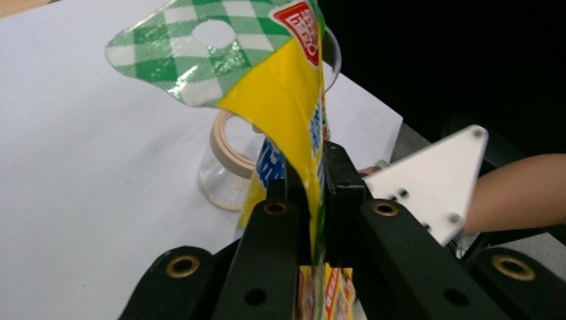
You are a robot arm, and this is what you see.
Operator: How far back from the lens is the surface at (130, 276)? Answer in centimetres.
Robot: 25.1
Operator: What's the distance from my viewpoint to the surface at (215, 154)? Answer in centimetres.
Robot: 25.5
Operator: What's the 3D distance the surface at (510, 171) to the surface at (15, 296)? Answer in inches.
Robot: 18.4
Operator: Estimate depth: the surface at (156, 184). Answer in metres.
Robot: 0.302
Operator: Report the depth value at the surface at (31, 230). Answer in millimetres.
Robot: 240
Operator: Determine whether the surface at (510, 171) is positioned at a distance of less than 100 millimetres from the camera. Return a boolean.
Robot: False
